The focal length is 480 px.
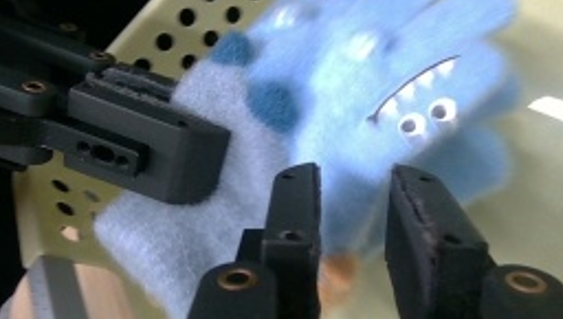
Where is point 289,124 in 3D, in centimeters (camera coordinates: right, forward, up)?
(0.2, 13.0, 0.9)

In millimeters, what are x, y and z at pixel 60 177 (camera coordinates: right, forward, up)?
(-98, 218, -8)

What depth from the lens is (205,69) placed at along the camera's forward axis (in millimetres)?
133

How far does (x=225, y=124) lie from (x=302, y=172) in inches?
1.68

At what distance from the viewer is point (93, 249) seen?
0.656 feet

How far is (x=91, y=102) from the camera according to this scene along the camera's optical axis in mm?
117

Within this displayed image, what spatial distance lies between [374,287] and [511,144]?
0.078m

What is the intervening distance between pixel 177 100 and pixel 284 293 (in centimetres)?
7.6

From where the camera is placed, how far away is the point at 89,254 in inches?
7.71

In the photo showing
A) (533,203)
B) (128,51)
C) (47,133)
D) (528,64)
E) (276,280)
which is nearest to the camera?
(276,280)

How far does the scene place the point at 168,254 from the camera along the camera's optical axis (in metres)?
0.126

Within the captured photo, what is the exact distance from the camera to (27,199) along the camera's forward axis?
7.70 inches

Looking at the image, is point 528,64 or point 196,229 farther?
point 528,64

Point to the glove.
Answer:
(357,91)

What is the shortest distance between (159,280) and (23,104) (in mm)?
53

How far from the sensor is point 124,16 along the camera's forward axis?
320mm

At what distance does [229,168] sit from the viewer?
132 millimetres

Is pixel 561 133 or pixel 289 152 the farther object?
pixel 561 133
